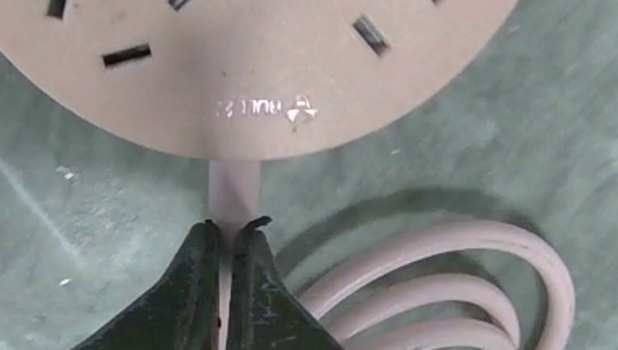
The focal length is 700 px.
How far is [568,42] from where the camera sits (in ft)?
0.556

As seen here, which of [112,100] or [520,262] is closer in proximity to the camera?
[112,100]

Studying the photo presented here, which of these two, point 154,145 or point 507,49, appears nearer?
point 154,145

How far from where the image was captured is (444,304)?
7.98 inches

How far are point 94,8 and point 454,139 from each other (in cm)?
9.9

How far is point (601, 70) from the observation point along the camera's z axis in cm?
17.6

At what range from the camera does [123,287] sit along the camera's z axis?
0.168 m

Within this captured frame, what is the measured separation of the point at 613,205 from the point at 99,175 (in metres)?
0.141

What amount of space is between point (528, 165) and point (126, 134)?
0.112m

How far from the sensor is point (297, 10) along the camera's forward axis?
112 mm

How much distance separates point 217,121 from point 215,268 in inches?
0.97

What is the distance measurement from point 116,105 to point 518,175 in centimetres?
11.4

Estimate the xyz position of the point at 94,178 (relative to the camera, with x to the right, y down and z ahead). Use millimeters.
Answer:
(-48, 1, 152)

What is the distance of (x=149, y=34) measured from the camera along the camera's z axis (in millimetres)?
108

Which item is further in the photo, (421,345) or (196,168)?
(421,345)

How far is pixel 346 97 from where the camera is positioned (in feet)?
0.398

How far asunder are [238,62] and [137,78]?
0.016 metres

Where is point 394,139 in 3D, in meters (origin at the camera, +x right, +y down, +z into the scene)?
(0.020, -0.009, 0.169)

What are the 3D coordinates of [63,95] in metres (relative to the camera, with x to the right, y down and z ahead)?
(-0.040, -0.013, 0.110)

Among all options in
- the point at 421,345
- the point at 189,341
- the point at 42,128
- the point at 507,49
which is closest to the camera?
the point at 189,341

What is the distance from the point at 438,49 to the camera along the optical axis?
0.121 metres

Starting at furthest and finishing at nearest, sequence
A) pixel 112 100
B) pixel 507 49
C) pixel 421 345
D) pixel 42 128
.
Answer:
pixel 421 345 > pixel 507 49 > pixel 42 128 > pixel 112 100

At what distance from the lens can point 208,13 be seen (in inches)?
4.30
